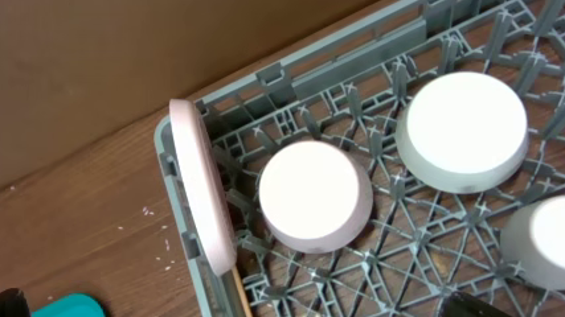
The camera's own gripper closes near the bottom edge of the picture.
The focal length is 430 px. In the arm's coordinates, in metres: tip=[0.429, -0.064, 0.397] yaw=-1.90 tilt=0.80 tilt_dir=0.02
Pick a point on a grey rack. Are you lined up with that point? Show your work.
Grey rack: pixel (384, 305)
Going straight down, the gripper lands at: (357, 298)
Offset right in the picture ~ 0.026 m
Offset up in the picture ~ -0.007 m
Picture right, in the arm's axes = (cos(yaw), sin(yaw)) = (cos(-1.90), sin(-1.90)) = (-0.323, -0.946)
Picture up, in the arm's axes = (-sin(yaw), cos(yaw)) = (0.946, -0.323)
Move = offset right * picture right + offset up * picture up = 0.026 * (-0.323, -0.946) + (-0.007) * (0.946, -0.323) = (-0.015, -0.022) m
Target = tip + move = (0.429, -0.064) + (-0.015, -0.022) = (0.414, -0.086) m
Distance to move = sqrt((-0.015)**2 + (-0.022)**2) = 0.027 m
Lined up (within 0.02 m)? 0.027 >= 0.02, so no
